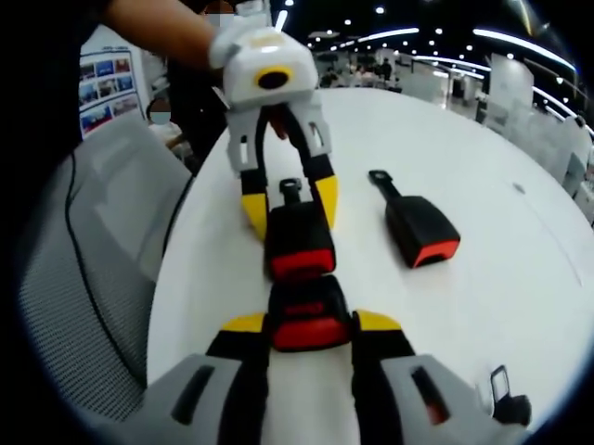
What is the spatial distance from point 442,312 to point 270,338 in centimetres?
12.6

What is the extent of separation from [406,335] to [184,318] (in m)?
0.174

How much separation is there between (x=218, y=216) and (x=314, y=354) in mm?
185

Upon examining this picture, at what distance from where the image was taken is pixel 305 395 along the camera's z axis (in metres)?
0.088

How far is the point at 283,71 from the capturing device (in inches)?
4.10

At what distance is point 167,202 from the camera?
9.88 inches

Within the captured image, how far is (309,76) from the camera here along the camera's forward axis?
113mm

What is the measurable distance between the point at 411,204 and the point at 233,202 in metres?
0.205

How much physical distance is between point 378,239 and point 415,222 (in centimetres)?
4.1

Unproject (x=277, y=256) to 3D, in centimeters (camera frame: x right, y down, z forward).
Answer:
(-1.7, 1.9, 13.0)

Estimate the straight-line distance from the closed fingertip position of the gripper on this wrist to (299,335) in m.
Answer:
0.029

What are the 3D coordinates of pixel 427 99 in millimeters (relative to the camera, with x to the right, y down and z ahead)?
(3112, -3231, 3404)

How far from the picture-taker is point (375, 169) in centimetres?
26.3

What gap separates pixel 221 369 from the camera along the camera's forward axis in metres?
0.052

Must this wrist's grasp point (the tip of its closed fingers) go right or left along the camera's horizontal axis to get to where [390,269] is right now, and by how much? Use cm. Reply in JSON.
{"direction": "right", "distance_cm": 6.7}

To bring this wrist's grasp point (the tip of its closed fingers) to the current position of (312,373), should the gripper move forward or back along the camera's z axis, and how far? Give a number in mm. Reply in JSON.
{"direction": "back", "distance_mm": 26}

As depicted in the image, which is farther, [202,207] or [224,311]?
[202,207]

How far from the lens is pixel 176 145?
1288 mm

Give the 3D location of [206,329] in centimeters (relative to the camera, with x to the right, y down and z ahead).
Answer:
(-7.6, 7.9, 12.5)

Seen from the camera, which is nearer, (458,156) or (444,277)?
(444,277)

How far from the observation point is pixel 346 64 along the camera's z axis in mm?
3927

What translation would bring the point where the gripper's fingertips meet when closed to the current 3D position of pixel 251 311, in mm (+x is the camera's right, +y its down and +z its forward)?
(-44, 2, 10)

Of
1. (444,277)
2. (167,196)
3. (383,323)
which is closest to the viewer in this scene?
(383,323)

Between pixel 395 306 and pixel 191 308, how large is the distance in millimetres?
164

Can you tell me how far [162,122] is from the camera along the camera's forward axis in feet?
3.841

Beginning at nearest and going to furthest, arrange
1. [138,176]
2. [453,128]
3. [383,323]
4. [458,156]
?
[383,323] < [138,176] < [458,156] < [453,128]

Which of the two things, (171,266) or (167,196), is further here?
(167,196)
